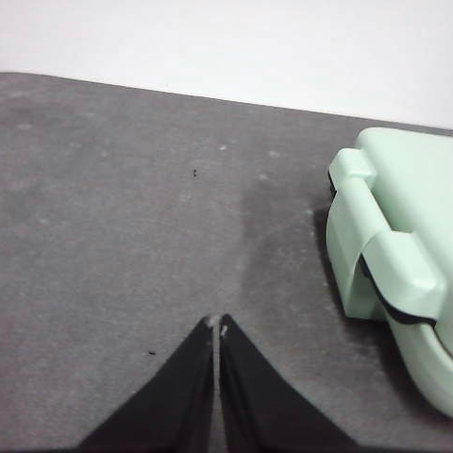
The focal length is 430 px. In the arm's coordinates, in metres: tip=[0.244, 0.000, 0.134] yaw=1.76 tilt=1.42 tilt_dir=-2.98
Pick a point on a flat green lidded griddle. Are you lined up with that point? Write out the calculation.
Flat green lidded griddle: at (436, 256)
Where the gripper would land if it went straight down: below the image
Gap right in the image ≈ 0.118 m
Gap up in the image ≈ 0.097 m
Image right, in the arm's axes = (cos(yaw), sin(yaw)) = (cos(1.76), sin(1.76)) = (-0.188, 0.982)
Image up, in the arm's axes = (-sin(yaw), cos(yaw)) = (-0.982, -0.188)
Move = gap right × image right + gap up × image up = 0.118 × (-0.188, 0.982) + 0.097 × (-0.982, -0.188) = (-0.117, 0.098) m
Goal = tip + move = (0.244, 0.000) + (-0.117, 0.098) = (0.127, 0.098) m
Distance to move = √((-0.117)² + 0.098²) = 0.153 m
Lined up (within 0.02 m)? 0.153 ≥ 0.02, so no
